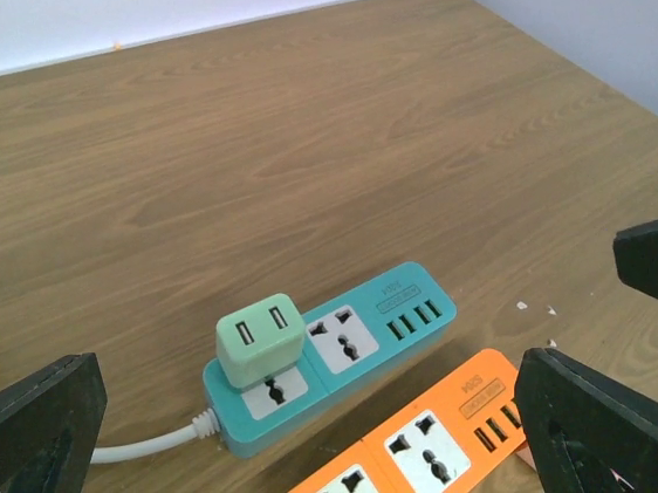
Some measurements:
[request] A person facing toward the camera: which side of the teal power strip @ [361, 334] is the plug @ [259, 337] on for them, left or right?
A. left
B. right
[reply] B
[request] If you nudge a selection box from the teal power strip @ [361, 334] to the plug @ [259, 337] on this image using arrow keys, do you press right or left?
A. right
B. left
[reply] B
